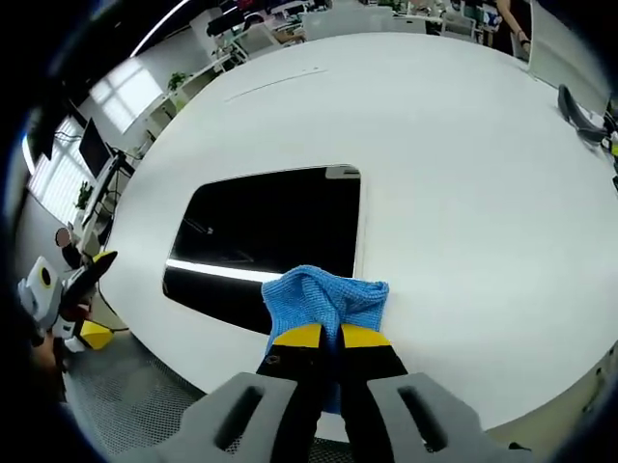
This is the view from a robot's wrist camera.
Of point (354, 73) and point (425, 95), the shallower in depth is point (425, 95).
Straight-line distance, point (470, 340) to point (190, 365): twenty-five centimetres.
The distance from the camera to point (470, 340) is ten centimetres.
Along the camera's viewing axis, point (241, 341) is fourteen centimetres out.
The distance between the camera and point (408, 257) comes out to fourteen centimetres.
Straight-line distance, point (354, 73) to point (460, 243): thirty-seven centimetres.
Looking through the camera, point (190, 365) is about fourteen centimetres away.
The distance between the camera and point (460, 243) comes out to thirteen centimetres.
